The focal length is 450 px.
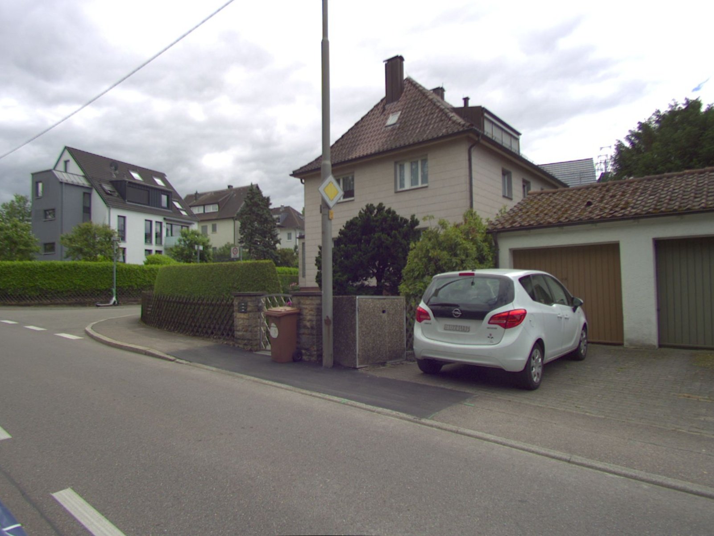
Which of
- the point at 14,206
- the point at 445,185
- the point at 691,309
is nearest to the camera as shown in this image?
the point at 691,309

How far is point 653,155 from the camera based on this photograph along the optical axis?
56.9ft

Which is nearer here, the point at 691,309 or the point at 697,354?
the point at 697,354

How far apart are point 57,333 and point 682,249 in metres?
14.8

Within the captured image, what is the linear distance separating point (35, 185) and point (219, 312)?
3931 cm

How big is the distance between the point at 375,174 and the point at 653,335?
12418 mm

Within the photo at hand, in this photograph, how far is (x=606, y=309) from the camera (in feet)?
32.3

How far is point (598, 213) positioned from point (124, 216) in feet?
134

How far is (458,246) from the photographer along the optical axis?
10.4 m

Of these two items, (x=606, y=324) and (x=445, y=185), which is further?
(x=445, y=185)

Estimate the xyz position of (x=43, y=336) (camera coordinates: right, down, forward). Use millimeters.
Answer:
(-8216, 1730, 11167)

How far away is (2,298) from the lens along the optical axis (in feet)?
78.0

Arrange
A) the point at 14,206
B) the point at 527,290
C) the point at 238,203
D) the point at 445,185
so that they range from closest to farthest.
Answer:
the point at 527,290 → the point at 445,185 → the point at 14,206 → the point at 238,203

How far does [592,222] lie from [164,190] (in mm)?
43643

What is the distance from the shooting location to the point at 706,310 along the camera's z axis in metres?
8.87

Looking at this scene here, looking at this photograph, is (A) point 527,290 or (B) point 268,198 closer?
(A) point 527,290

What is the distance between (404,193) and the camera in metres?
18.3

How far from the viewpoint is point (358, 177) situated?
19.8 m

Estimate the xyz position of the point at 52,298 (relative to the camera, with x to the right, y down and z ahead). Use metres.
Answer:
(-17.35, 1.66, 24.33)

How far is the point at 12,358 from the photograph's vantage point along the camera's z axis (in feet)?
25.5

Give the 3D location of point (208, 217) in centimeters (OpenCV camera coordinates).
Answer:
(-1906, -623, 5566)

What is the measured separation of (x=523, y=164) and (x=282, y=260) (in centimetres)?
3848

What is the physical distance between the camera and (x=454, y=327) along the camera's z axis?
6.37 meters
